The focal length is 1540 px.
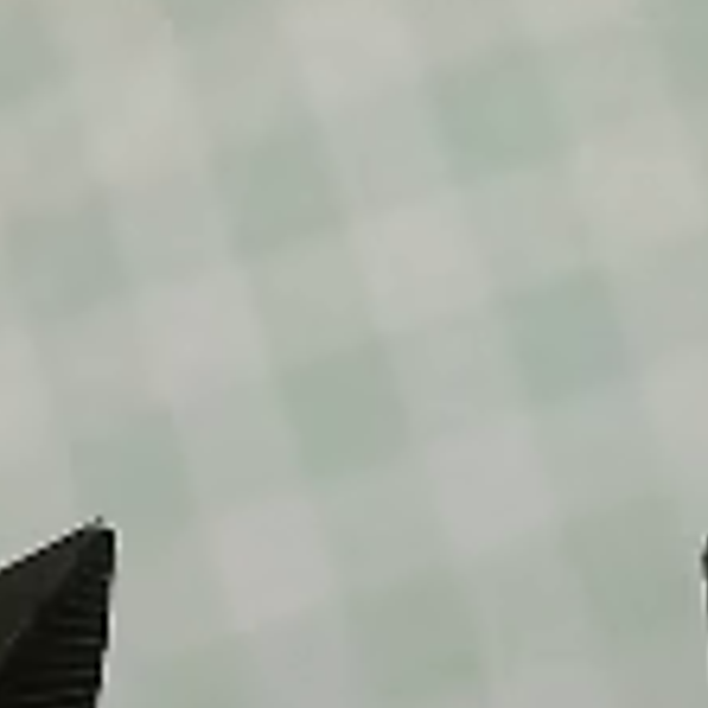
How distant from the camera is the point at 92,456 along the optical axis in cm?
52.7

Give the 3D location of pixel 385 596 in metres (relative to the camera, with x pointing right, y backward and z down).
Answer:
(0.011, -0.509, 0.081)

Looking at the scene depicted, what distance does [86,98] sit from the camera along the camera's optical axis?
537 mm

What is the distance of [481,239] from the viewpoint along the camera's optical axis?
51.5 cm

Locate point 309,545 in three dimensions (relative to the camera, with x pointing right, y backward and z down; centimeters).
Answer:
(-1.5, -51.4, 6.4)

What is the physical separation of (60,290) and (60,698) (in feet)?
1.420

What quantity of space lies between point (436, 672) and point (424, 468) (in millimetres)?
67

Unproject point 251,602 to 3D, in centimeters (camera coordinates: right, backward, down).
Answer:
(-3.4, -51.5, 8.3)

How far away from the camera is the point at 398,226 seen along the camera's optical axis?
0.519 meters

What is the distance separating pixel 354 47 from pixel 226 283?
0.301ft

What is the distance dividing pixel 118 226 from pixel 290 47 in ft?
0.280

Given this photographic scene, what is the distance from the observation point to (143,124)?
533 millimetres

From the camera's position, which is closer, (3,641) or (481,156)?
(3,641)

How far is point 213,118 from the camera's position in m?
0.530

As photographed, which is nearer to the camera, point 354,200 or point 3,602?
point 3,602

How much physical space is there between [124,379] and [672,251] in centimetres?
19.0

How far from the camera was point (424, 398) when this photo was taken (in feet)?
1.684

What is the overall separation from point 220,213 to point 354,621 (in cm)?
14.6

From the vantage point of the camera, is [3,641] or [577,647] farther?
[577,647]

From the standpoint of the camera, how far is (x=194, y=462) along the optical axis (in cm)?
52.2

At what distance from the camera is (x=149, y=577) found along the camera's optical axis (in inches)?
20.47
